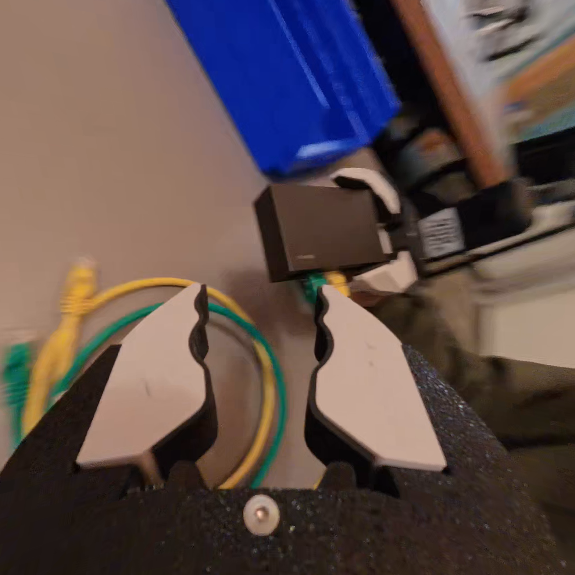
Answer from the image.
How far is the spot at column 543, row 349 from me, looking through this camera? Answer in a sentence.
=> Seen from the camera, the spot at column 543, row 349 lies at a depth of 2.816 m.
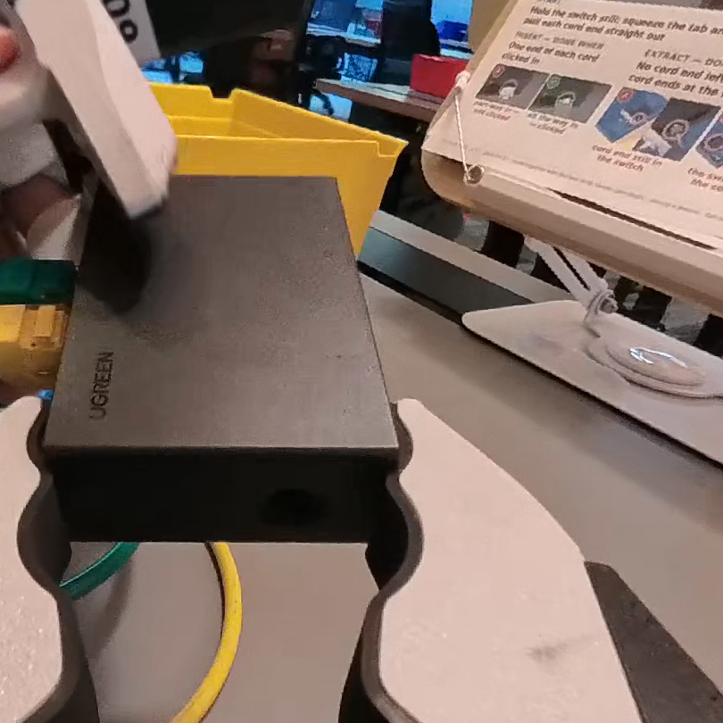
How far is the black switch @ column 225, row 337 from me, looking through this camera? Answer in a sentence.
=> Seen from the camera, the black switch @ column 225, row 337 lies at a depth of 0.124 m.
